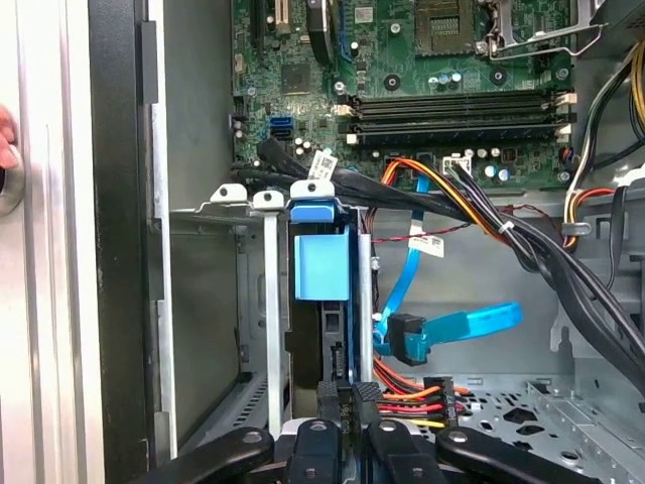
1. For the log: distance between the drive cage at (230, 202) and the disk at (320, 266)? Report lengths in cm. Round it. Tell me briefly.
Close to 5 cm.
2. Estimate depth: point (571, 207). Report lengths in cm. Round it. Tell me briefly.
Close to 26 cm.
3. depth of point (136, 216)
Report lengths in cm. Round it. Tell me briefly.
Point (136, 216) sits about 15 cm away.
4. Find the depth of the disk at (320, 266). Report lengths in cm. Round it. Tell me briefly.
Estimated at 16 cm.
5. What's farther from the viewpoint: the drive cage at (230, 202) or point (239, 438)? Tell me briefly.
That's the drive cage at (230, 202).
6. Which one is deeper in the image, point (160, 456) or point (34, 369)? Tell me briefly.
Looks like point (34, 369).
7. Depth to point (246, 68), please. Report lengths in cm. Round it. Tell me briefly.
Estimated at 30 cm.
